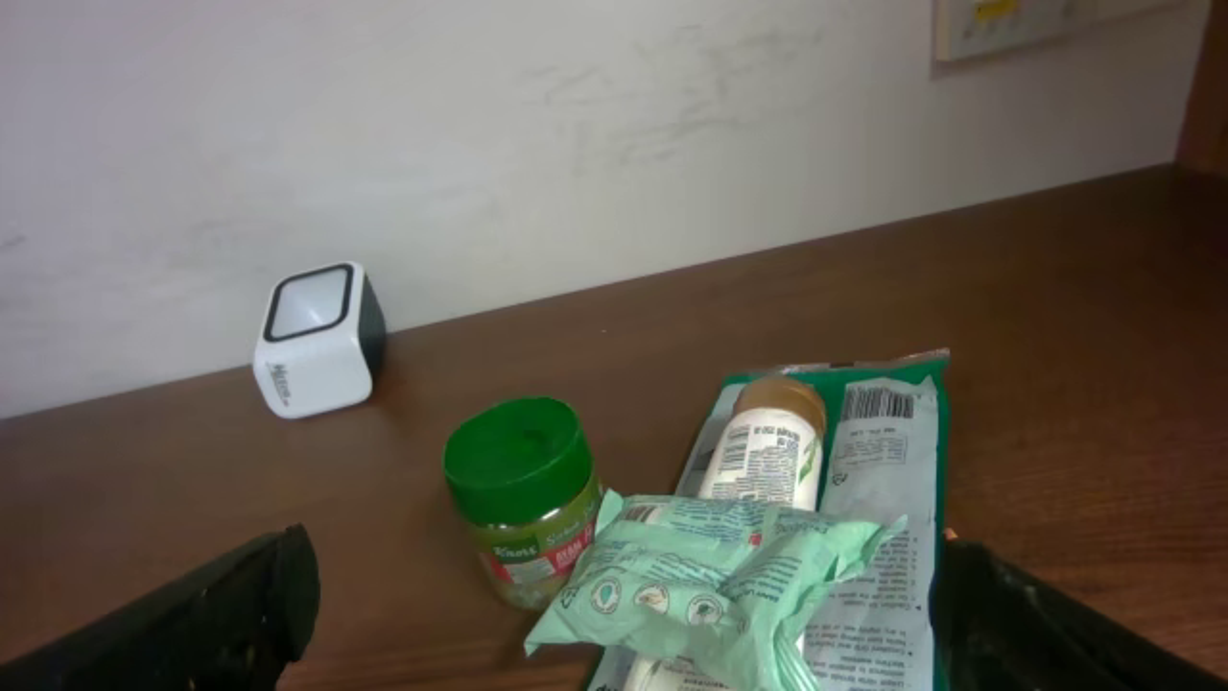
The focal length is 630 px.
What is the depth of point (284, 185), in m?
0.570
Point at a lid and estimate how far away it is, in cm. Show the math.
Location: (519, 459)
Opposite edges: (449, 487), (582, 438)
Size in the image = √((582 − 449)² + (487 − 438)²) = 142 px
Real size ≈ 6.1 cm
Depth = focal length × real size ÷ size in the image = 630 × 6.1 ÷ 142 = 27.1 cm
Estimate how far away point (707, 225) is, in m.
0.611
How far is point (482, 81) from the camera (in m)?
0.538
